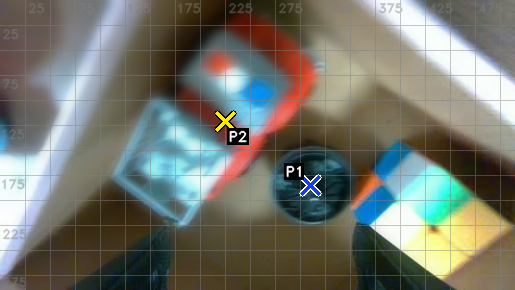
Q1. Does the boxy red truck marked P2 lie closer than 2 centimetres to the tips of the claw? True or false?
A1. false

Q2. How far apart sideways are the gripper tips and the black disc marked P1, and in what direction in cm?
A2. Measured left/right from the fingertips, the black disc marked P1 sits 3.7 centimetres to the right.

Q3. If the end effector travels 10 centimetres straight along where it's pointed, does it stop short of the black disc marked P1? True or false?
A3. false

